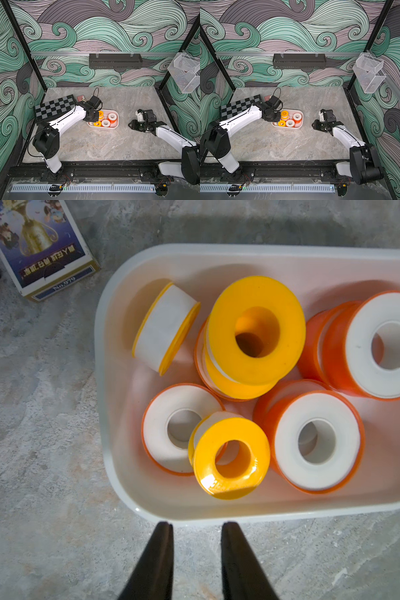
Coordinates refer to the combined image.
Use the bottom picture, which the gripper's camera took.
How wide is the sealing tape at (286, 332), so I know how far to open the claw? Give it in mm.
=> Best guess: 65 mm.
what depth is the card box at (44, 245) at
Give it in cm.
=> The depth is 16.8 cm.
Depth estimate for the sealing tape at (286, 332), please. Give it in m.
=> I'd estimate 0.148 m.
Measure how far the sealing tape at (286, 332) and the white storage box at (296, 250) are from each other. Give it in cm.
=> Roughly 4.7 cm.
